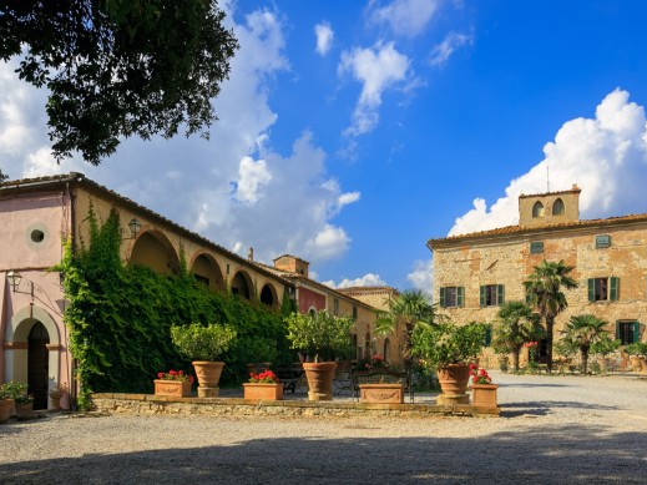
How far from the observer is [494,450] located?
7726 mm

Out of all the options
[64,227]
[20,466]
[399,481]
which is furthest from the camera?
[64,227]

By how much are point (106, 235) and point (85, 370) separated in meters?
3.40

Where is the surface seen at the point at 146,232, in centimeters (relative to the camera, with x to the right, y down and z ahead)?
(-508, -29, 1709)

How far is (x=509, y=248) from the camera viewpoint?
37.3 meters

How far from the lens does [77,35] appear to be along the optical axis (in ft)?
22.2

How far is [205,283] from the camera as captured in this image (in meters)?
21.2

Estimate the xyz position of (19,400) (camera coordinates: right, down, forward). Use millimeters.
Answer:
(-6647, 3465, 13103)

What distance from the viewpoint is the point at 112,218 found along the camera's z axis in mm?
15426

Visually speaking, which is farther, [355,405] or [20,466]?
[355,405]

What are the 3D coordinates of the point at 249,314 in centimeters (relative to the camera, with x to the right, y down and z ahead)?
(-285, 281, 2301)

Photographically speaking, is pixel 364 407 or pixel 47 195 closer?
pixel 364 407

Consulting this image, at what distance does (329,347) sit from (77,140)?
7.57 meters

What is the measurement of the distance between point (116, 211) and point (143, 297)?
7.81ft

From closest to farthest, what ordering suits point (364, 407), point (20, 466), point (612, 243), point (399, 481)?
point (399, 481)
point (20, 466)
point (364, 407)
point (612, 243)

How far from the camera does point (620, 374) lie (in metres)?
28.3

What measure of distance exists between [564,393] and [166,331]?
1168 cm

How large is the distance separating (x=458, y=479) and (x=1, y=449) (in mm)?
6931

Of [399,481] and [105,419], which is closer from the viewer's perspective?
[399,481]

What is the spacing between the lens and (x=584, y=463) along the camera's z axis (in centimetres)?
680

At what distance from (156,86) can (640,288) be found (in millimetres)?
33471

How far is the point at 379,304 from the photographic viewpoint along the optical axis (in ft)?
163

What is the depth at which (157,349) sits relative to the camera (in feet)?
52.7
